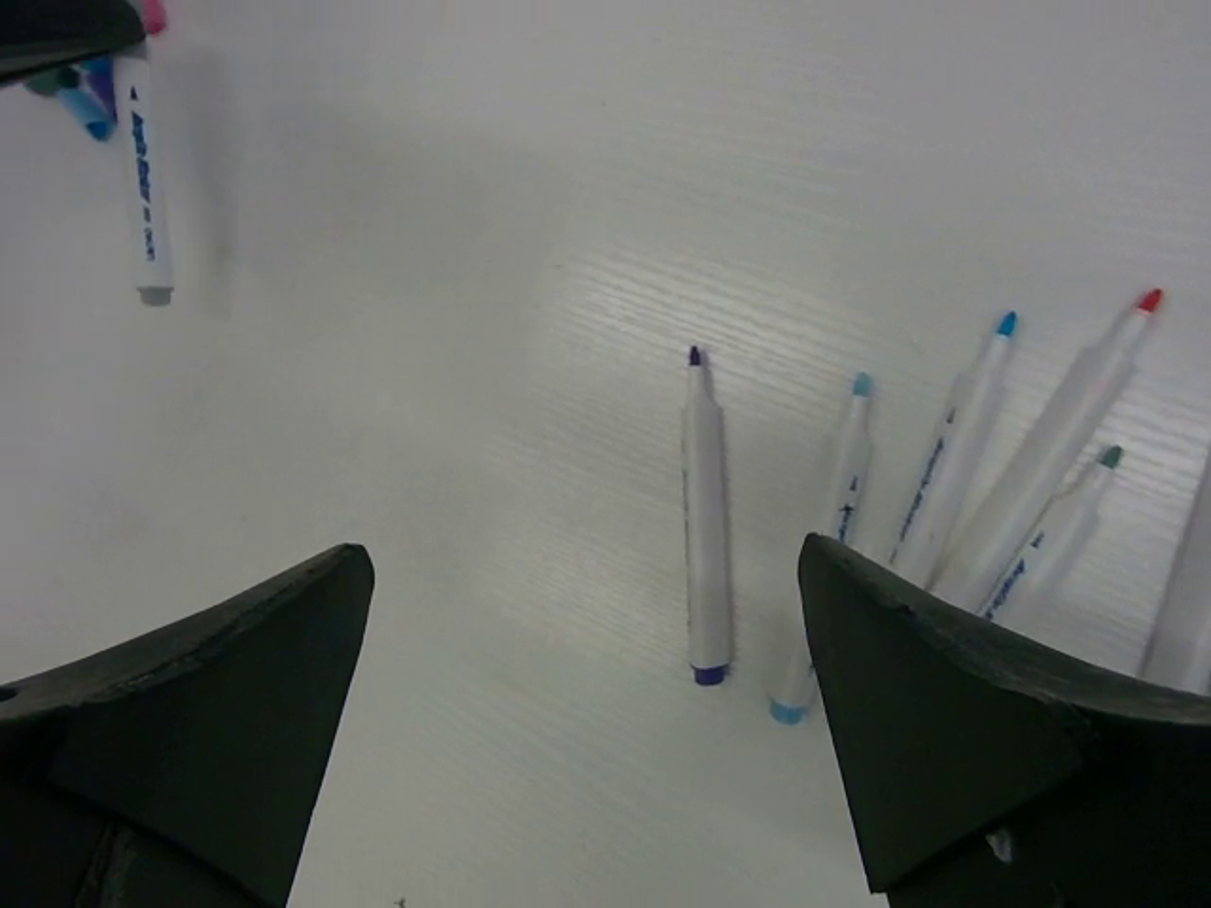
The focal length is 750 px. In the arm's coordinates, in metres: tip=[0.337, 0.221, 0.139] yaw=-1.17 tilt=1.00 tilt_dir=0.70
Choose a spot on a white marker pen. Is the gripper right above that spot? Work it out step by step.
White marker pen: at (133, 70)
Where the gripper would land: (730, 534)
Error right in the picture ≈ -0.278 m
Error up in the picture ≈ 0.218 m
Picture right, in the arm's axes = (cos(yaw), sin(yaw)) = (cos(-1.17), sin(-1.17)) = (0.390, -0.921)
Picture up, in the arm's axes = (-sin(yaw), cos(yaw)) = (0.921, 0.390)
Move = error right × picture right + error up × picture up = -0.278 × (0.390, -0.921) + 0.218 × (0.921, 0.390) = (0.092, 0.341) m
Goal = tip + move = (0.337, 0.221) + (0.092, 0.341) = (0.429, 0.562) m
Distance to move = √(0.092² + 0.341²) = 0.353 m
Lined up (within 0.02 m)? 0.353 ≥ 0.02, so no
